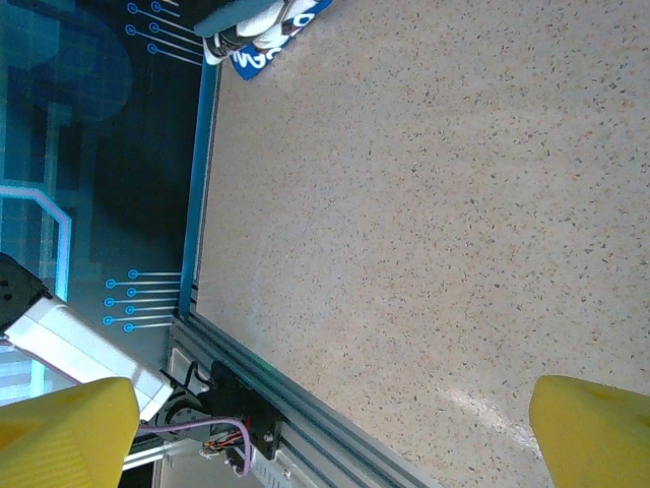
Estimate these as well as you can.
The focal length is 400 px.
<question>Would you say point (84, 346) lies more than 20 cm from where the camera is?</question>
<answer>yep</answer>
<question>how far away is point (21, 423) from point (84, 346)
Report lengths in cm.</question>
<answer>approx 43 cm</answer>
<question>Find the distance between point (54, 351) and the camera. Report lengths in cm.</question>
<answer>Somewhere near 41 cm.</answer>
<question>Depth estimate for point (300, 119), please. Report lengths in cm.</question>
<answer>Depth: 53 cm.</answer>
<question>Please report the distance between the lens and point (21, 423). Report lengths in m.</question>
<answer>It's roughly 0.07 m from the lens.</answer>
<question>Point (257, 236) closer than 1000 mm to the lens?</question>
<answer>yep</answer>
